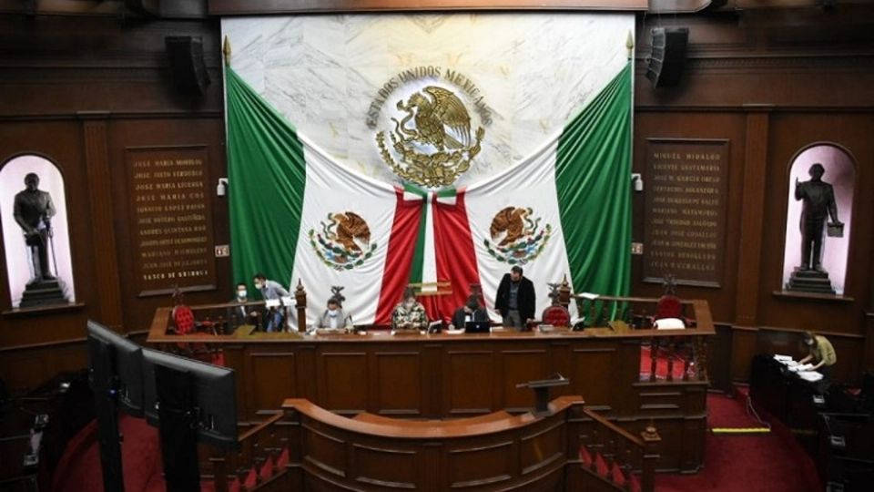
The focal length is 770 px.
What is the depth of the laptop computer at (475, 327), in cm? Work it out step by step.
Opposite edges: (464, 327), (490, 327)
Actual span: about 27.8 cm
Span in pixels = 490 - 464 = 26 px
Depth = focal length * actual span / span in pixels = 770 * 27.8 / 26 = 823.3 cm
